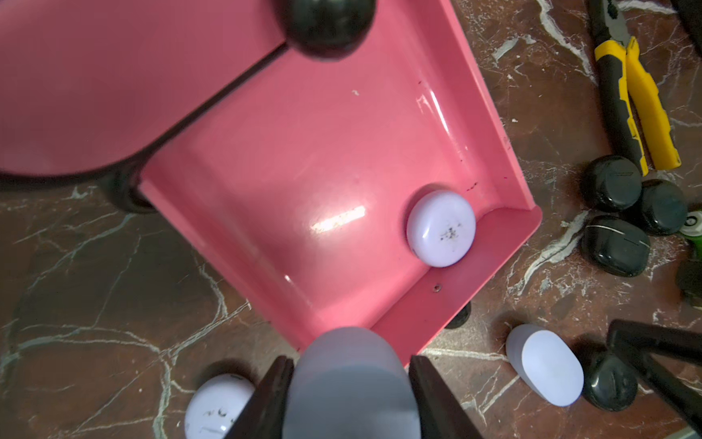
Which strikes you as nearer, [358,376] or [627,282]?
[358,376]

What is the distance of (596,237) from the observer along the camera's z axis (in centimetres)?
23.5

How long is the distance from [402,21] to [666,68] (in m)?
0.320

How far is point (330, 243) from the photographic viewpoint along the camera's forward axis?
17.2cm

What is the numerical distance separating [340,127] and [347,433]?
0.458 feet

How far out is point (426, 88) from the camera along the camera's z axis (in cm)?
17.7

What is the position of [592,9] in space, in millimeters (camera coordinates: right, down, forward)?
(241, -197, 264)

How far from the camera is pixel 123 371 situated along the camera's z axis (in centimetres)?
19.9

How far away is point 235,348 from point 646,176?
16.02 inches

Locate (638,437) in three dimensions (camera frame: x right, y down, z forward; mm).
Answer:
(258, 183, 245)

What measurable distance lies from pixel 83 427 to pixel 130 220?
140 mm

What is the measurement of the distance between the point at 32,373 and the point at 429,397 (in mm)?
279

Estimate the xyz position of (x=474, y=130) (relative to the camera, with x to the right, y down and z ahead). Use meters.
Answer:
(0.083, -0.056, 0.179)

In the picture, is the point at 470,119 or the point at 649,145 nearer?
the point at 470,119

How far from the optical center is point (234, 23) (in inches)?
2.99

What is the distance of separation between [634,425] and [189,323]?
39.2 cm

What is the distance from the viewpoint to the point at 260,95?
5.71 inches

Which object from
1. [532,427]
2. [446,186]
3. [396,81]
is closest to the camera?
[396,81]

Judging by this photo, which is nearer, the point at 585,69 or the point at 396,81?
the point at 396,81

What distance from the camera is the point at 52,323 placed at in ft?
0.641

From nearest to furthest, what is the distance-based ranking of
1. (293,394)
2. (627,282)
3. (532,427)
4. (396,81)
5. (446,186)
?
(293,394) → (396,81) → (446,186) → (532,427) → (627,282)

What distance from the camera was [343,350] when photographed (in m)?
0.087

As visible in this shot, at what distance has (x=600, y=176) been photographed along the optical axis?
9.37 inches
